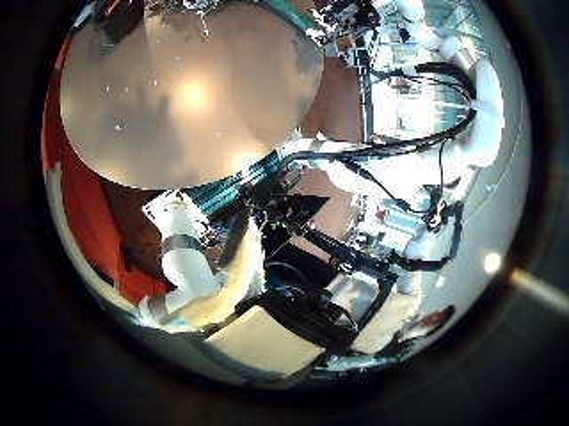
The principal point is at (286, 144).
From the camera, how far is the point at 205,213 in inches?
12.97

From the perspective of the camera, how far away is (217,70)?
0.817 feet

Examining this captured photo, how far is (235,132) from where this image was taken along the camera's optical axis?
30.1 cm

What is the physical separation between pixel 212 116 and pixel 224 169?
12.5 cm

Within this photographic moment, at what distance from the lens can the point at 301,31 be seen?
1.259 feet

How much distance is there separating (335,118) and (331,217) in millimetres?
2066

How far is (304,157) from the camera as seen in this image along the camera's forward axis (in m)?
0.334

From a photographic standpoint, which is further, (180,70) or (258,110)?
(258,110)

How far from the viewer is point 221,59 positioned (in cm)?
24.8

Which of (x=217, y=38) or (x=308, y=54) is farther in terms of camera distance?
(x=308, y=54)

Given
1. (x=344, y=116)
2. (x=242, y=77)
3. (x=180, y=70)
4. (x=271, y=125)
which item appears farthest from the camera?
(x=344, y=116)

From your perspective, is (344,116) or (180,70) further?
(344,116)

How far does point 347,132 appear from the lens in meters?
2.508

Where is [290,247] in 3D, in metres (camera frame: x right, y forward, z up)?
(0.024, 0.664, -0.607)

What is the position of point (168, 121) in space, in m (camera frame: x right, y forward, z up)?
(-0.227, 0.202, 0.043)

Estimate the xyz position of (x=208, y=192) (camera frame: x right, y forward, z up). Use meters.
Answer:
(-0.222, 0.339, -0.139)

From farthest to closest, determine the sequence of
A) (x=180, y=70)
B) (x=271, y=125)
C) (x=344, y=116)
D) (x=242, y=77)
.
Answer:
(x=344, y=116), (x=271, y=125), (x=242, y=77), (x=180, y=70)

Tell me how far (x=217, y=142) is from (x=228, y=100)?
0.321 ft

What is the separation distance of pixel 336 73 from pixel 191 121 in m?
2.405

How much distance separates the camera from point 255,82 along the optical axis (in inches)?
12.35

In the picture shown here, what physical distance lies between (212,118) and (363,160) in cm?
35.1

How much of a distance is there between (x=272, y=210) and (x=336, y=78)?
7.679ft

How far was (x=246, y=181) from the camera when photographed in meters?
0.418
